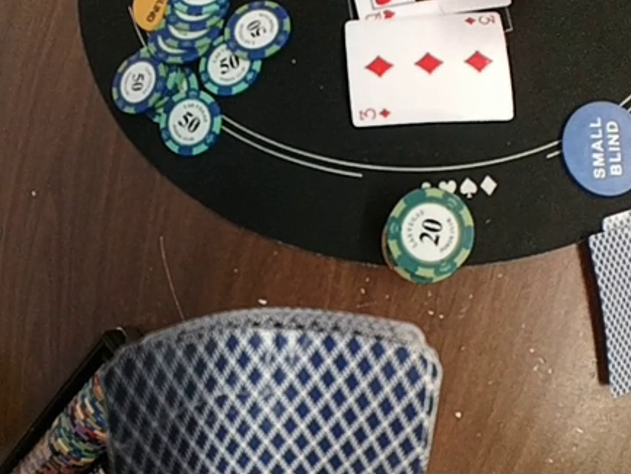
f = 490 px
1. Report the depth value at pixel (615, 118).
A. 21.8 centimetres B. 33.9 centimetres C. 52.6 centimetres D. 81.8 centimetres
A
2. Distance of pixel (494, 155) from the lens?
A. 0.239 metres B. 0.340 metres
A
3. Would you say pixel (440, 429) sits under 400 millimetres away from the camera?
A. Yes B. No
A
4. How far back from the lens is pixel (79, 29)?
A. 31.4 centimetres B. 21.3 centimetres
A
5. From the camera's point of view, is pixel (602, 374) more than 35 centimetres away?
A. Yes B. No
B
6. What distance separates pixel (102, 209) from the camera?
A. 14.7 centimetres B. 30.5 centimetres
B
